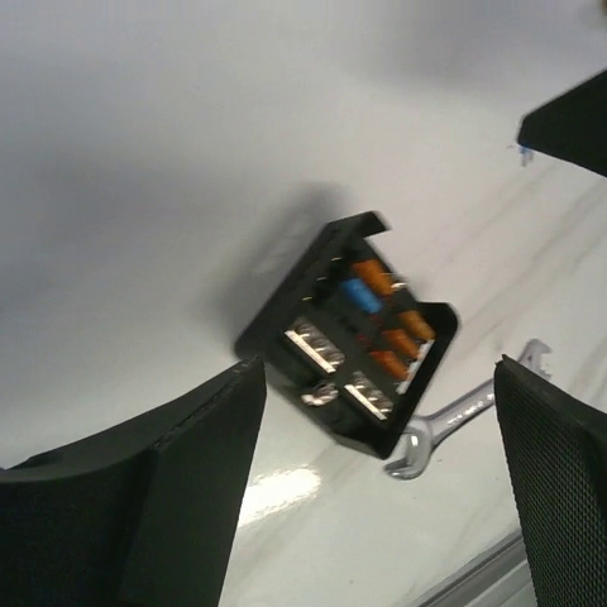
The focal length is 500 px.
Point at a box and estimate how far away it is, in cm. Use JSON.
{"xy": [350, 334], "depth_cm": 22.8}
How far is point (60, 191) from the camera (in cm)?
17.7
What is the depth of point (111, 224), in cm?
18.7
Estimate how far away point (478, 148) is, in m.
0.334
